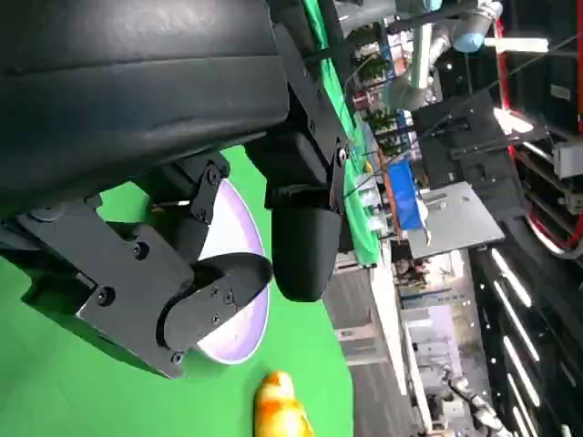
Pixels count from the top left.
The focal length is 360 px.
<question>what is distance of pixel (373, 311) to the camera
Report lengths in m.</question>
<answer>1.38</answer>
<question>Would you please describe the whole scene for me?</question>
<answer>The view is tilted, with a dark gripper filling much of the left side above a green surface that holds a pale round dish and a glossy orange-yellow item. Beyond it is a busy indoor space with shelves, equipment and rows of bright ceiling lights.</answer>
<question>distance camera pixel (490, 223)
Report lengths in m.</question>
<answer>1.47</answer>
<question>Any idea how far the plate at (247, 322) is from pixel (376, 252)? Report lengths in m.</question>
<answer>0.90</answer>
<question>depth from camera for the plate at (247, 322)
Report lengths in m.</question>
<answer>0.40</answer>
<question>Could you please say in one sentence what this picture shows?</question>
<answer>A black robotic gripper is held over a pale round dish on a green surface, with a shiny orange-yellow object nearby and a cluttered indoor workspace behind.</answer>
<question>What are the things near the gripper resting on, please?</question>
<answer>A bright green surface.</answer>
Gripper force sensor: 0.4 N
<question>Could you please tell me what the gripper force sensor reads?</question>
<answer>0.4 N</answer>
